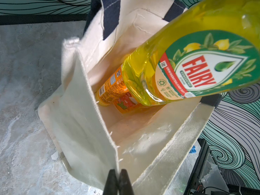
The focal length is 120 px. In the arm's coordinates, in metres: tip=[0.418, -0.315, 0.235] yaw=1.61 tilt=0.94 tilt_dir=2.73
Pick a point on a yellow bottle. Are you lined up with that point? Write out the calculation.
Yellow bottle: at (196, 60)
Where the gripper would land if lowered vertically: (108, 171)
Gap right in the image ≈ 0.061 m
Gap up in the image ≈ 0.094 m
Image right, in the arm's axes = (cos(yaw), sin(yaw)) = (cos(1.61), sin(1.61)) = (-0.039, 0.999)
Image up, in the arm's axes = (-sin(yaw), cos(yaw)) = (-0.999, -0.039)
Move = gap right × image right + gap up × image up = 0.061 × (-0.039, 0.999) + 0.094 × (-0.999, -0.039) = (-0.096, 0.057) m
Goal = tip + move = (0.418, -0.315) + (-0.096, 0.057) = (0.322, -0.258) m
Length of the move = √((-0.096)² + 0.057²) = 0.112 m
Lined up (within 0.02 m)? 0.112 ≥ 0.02, so no
